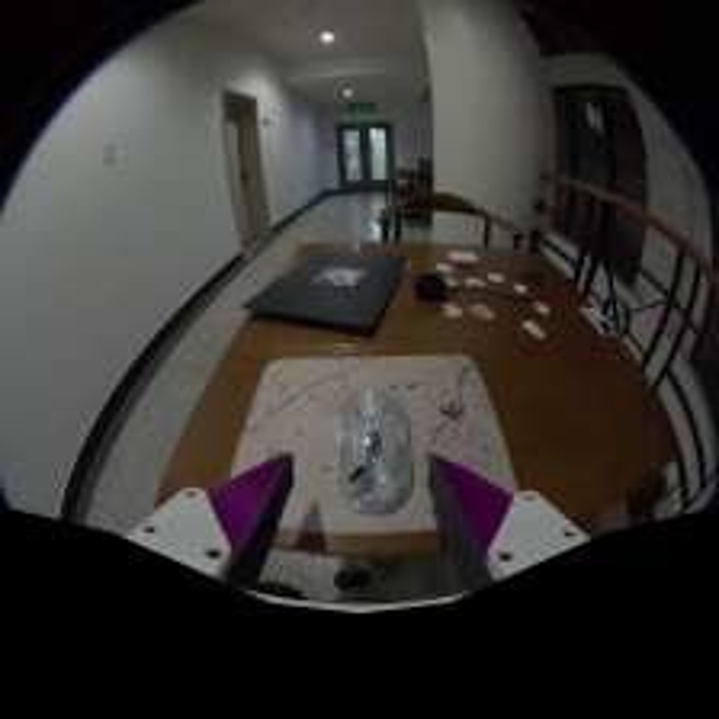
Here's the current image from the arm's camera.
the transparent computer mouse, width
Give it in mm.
62 mm
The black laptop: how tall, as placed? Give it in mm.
18 mm
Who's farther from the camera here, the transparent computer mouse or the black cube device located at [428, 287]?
the black cube device
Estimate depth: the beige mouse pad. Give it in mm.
286 mm
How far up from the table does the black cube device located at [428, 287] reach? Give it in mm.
32 mm
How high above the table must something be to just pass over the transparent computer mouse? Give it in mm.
23 mm
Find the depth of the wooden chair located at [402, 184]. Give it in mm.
3990 mm
